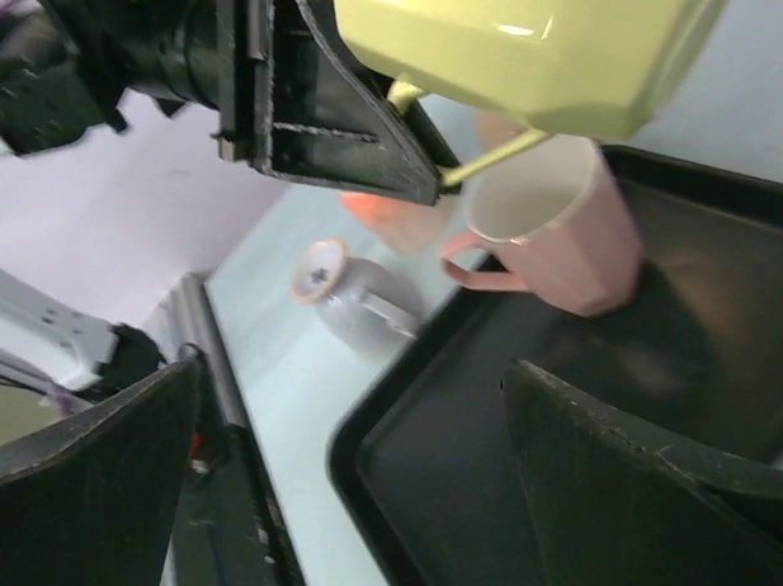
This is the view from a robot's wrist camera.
compared to the tray at (x=749, y=329), the pink mug is more to the left in this shot.
The vertical direction in the picture that takes the tray at (x=749, y=329) to the pink mug is up.
